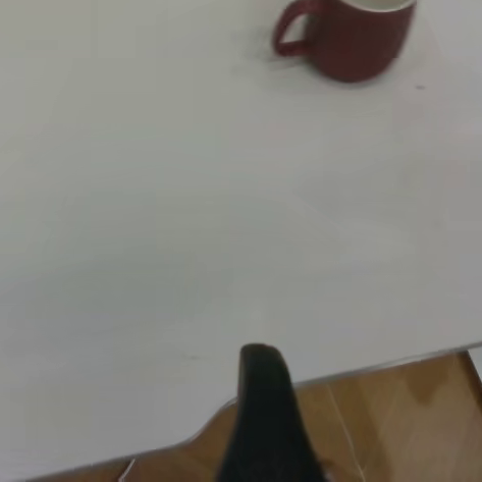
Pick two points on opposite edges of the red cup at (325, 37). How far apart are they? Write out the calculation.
Physical size: about 11.5 cm
Opposite edges: (272, 37), (405, 37)
Size in pixels = 405 - 272 = 133 px
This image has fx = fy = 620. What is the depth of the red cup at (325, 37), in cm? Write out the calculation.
Distance = focal length * physical size / size in pixels = 620 * 11.5 / 133 = 53.6 cm
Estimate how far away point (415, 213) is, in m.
0.535
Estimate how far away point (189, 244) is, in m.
0.523
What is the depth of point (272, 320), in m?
0.494
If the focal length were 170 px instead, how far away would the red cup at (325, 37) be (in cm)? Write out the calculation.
Distance = focal length * physical size / size in pixels = 170 * 11.5 / 133 = 14.7 cm
